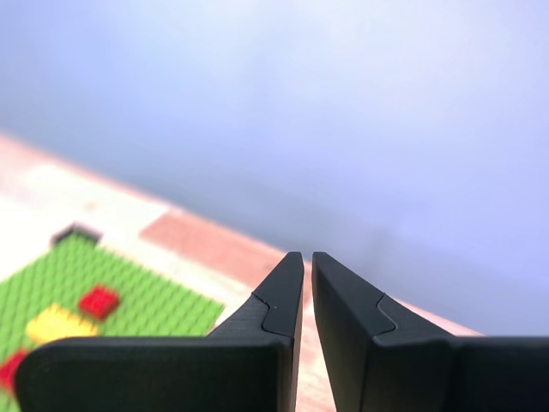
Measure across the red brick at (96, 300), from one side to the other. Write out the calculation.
Actual span ≈ 3.8 cm
Edges: (88, 292), (110, 313)
Apparent span = √((110 - 88)² + (313 - 292)²) = 30 px
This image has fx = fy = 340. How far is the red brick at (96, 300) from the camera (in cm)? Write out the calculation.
Distance = focal length · actual span / apparent span = 340 · 3.8 / 30 = 43.1 cm
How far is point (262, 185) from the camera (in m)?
1.154
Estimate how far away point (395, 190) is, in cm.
98.7
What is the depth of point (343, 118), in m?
0.940
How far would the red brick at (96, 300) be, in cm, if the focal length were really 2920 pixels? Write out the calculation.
Distance = focal length · actual span / apparent span = 2920 · 3.8 / 30 = 369.9 cm
